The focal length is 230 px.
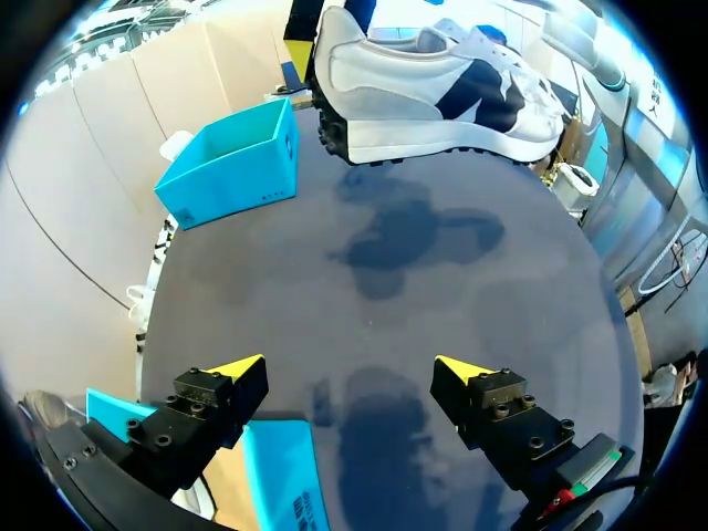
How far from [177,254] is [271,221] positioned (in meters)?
0.243

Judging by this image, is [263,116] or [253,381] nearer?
[253,381]

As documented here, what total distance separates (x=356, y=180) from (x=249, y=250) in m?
0.260

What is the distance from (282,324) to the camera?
312 mm

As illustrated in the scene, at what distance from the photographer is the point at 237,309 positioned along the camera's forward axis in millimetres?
332

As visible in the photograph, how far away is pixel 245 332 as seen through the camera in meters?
0.309

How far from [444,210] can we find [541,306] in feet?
0.807

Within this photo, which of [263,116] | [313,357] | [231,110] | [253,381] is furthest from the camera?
[231,110]

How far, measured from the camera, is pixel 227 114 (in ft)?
6.330

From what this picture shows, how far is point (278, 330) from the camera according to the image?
0.308 meters

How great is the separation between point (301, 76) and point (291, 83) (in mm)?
1639

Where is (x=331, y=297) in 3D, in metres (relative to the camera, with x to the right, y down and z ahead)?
(-0.029, 0.037, 0.329)

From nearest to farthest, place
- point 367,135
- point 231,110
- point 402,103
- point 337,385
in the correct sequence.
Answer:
1. point 402,103
2. point 367,135
3. point 337,385
4. point 231,110

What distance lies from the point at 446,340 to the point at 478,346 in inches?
1.86

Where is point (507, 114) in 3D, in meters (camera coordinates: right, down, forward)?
(0.129, -0.130, 0.129)

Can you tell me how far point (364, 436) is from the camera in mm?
223

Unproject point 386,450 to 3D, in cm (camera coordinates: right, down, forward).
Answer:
(4.0, 20.8, 21.0)

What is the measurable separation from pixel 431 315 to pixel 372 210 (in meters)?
0.218

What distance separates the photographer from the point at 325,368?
274mm

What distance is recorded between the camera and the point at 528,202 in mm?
401

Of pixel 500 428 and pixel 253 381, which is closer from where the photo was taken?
pixel 500 428

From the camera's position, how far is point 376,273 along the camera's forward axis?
1.121 feet

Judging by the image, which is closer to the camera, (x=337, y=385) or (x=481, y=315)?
(x=337, y=385)
